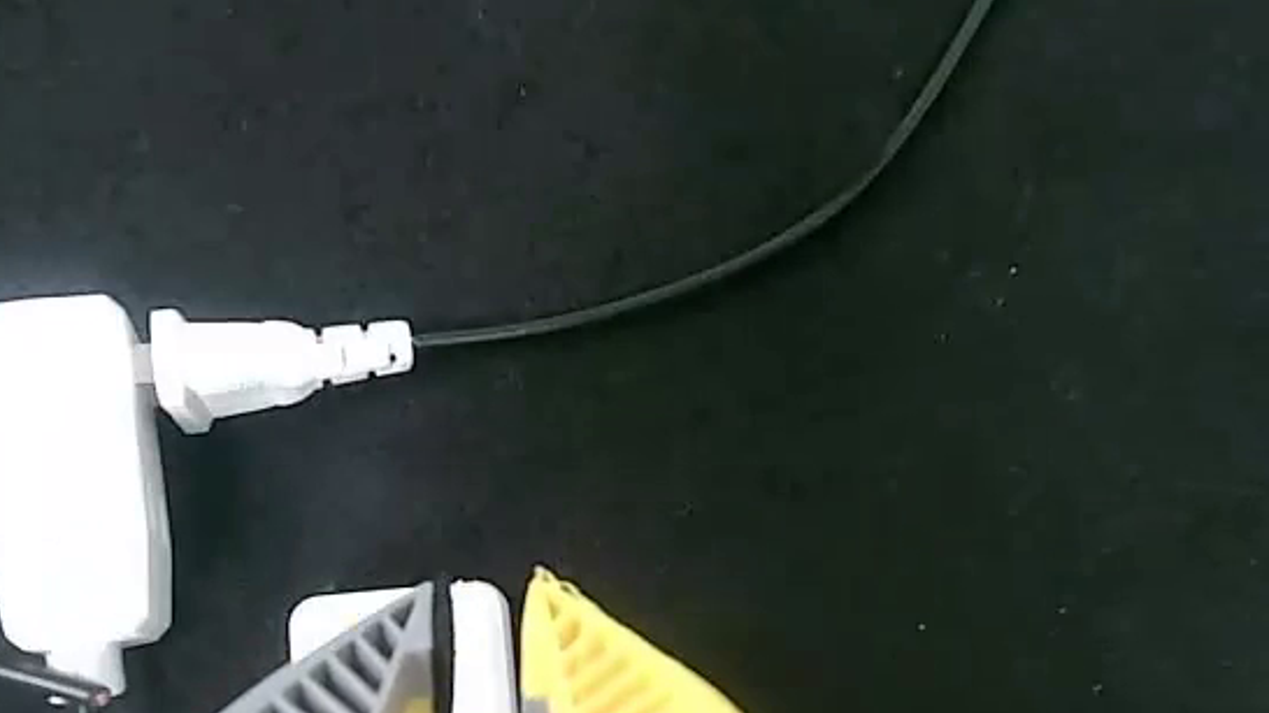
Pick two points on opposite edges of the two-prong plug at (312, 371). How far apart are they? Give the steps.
True size ≈ 3.9 cm
Edge pixels: (152, 371), (400, 371)
Apparent size = 400 - 152 = 248 px
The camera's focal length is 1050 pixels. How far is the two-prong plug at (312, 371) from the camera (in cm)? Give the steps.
Depth = focal length · true size / apparent size = 1050 · 3.9 / 248 = 16.5 cm
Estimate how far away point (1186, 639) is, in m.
0.160
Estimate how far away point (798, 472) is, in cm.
17.1
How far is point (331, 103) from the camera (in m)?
0.192
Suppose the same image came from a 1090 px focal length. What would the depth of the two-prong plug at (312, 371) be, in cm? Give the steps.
Depth = focal length · true size / apparent size = 1090 · 3.9 / 248 = 17.1 cm
